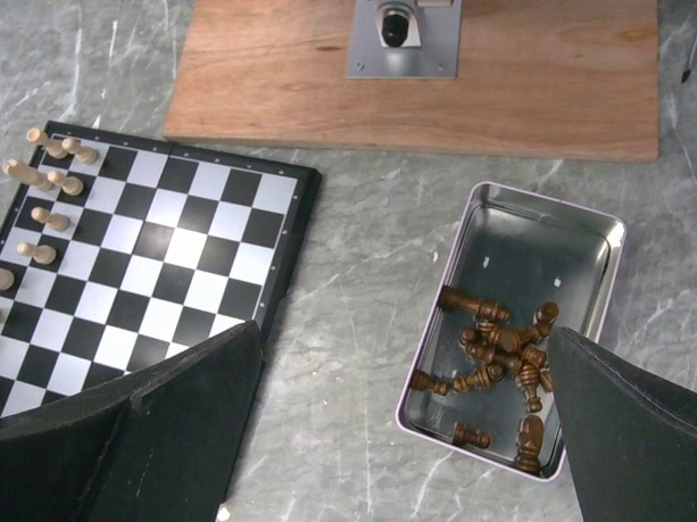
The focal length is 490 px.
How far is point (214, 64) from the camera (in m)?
0.47
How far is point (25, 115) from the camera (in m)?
0.50
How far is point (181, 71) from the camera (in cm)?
47.3
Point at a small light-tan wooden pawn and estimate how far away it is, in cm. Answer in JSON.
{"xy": [41, 215], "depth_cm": 42.0}
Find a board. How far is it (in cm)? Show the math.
Pixel: (550, 96)
Edges: (176, 80), (657, 80)
Span in the image = 657 - 176 = 481 px
Actual span ≈ 43.7 cm
Depth = focal length × actual span / span in the image = 490 × 43.7 / 481 = 44.5 cm
